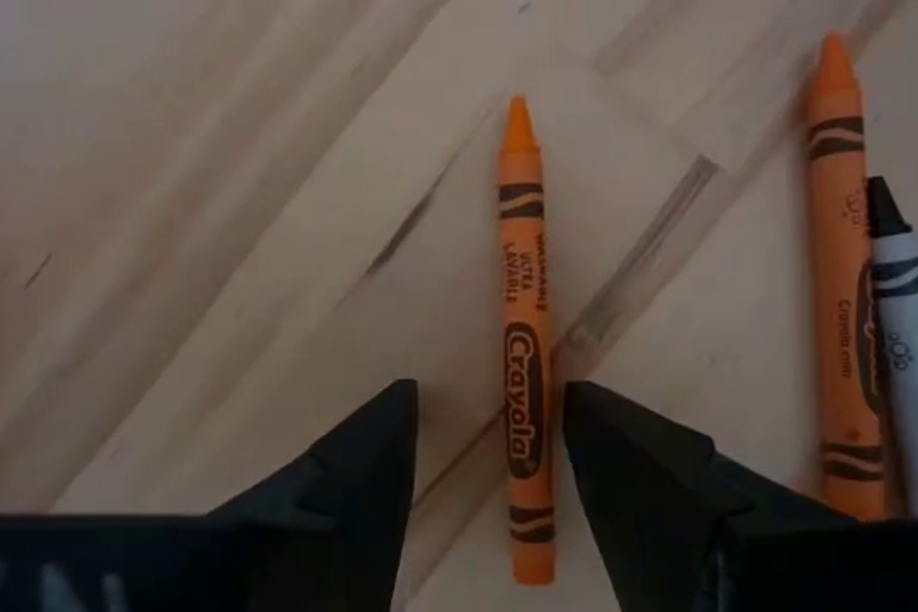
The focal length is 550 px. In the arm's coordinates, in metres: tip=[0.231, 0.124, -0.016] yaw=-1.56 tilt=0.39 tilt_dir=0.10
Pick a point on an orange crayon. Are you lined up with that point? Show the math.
Orange crayon: at (521, 339)
Going straight down, the gripper lands at: (505, 406)
Gap right in the picture ≈ 0.002 m
Gap up in the picture ≈ 0.014 m
Picture right, in the arm's axes = (cos(yaw), sin(yaw)) = (cos(-1.56), sin(-1.56)) = (0.011, -1.000)
Picture up, in the arm's axes = (-sin(yaw), cos(yaw)) = (1.000, 0.011)
Move = gap right × picture right + gap up × picture up = 0.002 × (0.011, -1.000) + 0.014 × (1.000, 0.011) = (0.014, -0.002) m
Goal = tip + move = (0.231, 0.124) + (0.014, -0.002) = (0.245, 0.122) m
Distance to move = √(0.014² + (-0.002)²) = 0.014 m
Lined up (within 0.02 m)? 0.014 < 0.02, so yes
